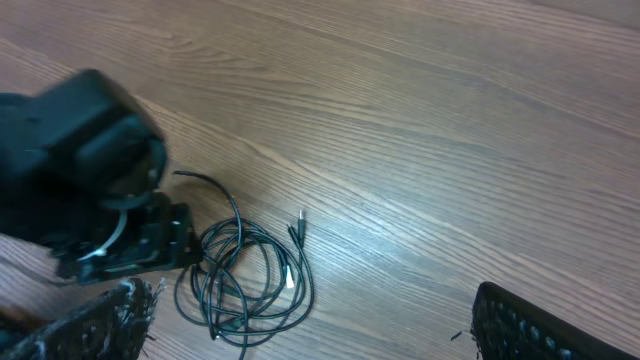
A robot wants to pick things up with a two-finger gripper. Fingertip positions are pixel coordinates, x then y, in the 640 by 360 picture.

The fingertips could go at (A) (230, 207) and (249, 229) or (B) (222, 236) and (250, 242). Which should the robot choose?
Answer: B

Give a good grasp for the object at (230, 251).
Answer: [[223, 233], [252, 245]]

